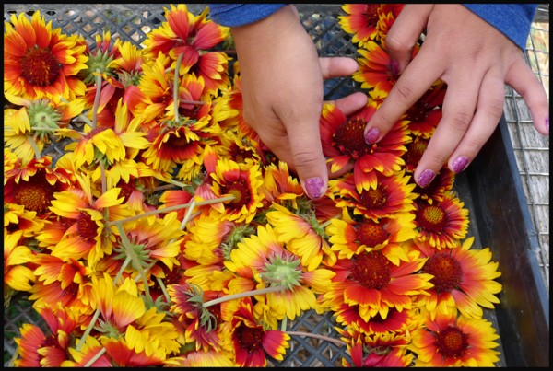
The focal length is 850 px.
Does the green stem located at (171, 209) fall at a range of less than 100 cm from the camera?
Yes.
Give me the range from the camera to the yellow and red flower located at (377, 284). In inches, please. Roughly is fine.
Approx. 24 in.
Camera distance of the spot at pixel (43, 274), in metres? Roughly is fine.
Approx. 0.59 m.
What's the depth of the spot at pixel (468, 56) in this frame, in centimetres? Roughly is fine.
Approx. 61 cm.
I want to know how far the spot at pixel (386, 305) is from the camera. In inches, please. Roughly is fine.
Approx. 23 in.
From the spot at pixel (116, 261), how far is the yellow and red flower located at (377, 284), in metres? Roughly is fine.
Approx. 0.19 m.
